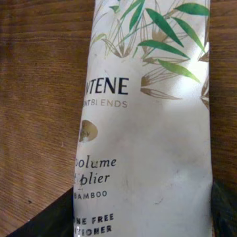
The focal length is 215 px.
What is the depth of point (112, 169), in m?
0.076
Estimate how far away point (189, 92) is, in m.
0.082
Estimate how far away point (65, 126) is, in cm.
14.6
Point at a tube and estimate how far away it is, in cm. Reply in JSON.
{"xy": [144, 118], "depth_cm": 7.9}
